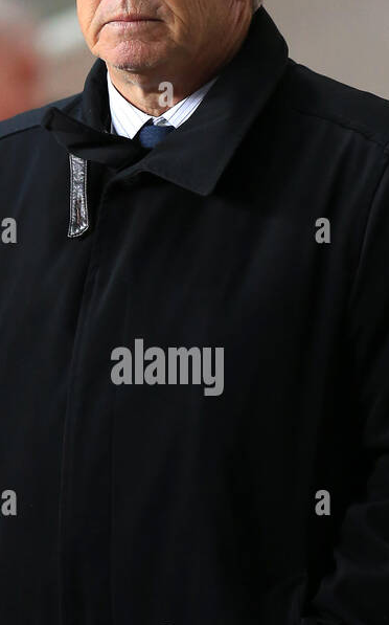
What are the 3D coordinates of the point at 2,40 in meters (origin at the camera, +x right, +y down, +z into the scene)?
(-0.37, -0.53, 7.17)

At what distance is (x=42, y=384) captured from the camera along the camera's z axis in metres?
3.83

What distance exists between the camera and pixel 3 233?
4030 mm

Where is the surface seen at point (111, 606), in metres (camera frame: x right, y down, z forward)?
(-0.08, 0.30, 3.73)

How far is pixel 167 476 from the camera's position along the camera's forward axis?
3717 millimetres

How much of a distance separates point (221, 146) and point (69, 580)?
0.47 m

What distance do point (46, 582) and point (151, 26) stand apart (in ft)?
1.89

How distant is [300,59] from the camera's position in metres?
6.46

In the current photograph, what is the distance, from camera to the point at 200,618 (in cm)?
369

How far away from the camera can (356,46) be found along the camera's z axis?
6.66 meters

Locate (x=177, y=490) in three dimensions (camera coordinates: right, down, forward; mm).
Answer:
(-17, 178, 3703)

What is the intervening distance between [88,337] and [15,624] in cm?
30

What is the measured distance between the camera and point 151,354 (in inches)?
146

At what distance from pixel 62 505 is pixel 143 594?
0.42 feet

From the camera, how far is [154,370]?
12.2 feet

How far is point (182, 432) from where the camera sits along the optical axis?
3.71 metres

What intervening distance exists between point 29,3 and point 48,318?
3653 millimetres

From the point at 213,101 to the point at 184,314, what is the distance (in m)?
0.24
